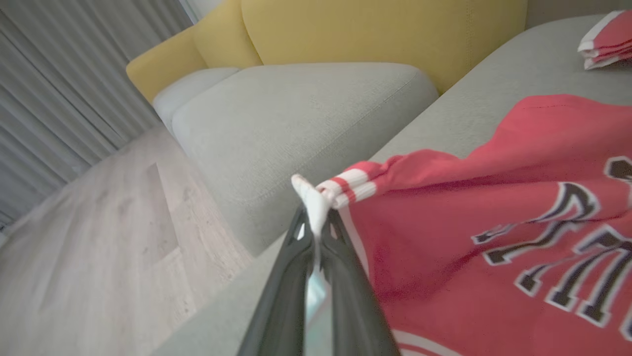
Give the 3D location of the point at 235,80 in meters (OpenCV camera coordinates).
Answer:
(-0.357, -0.478, 1.064)

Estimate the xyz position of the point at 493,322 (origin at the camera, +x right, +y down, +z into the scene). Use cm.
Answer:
(10.3, 7.8, 13.6)

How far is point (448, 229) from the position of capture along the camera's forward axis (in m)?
0.130

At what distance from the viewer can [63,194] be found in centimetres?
222.7

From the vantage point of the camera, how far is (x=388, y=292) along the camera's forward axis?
0.154 metres

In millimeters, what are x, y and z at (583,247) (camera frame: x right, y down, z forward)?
(154, 34, 131)

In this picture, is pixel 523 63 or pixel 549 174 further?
pixel 523 63

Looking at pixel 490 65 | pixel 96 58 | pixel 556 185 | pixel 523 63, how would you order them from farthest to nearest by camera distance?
pixel 96 58
pixel 490 65
pixel 523 63
pixel 556 185

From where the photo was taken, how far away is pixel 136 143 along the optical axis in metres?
2.563

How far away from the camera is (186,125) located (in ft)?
2.970

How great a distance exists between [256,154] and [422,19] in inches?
19.30

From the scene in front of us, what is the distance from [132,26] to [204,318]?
10.986ft

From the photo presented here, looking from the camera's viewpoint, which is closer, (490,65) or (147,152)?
(490,65)

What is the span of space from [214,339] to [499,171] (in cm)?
26.2

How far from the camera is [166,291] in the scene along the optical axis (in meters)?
0.807

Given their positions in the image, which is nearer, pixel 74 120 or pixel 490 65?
pixel 490 65

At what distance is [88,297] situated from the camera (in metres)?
0.943

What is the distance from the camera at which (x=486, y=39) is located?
20.61 inches

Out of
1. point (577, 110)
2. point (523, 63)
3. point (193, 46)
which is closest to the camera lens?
point (577, 110)

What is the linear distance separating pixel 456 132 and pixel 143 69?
8.738 ft

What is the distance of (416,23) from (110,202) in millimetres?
1982

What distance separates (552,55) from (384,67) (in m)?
0.332

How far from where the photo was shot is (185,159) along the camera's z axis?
1628 mm
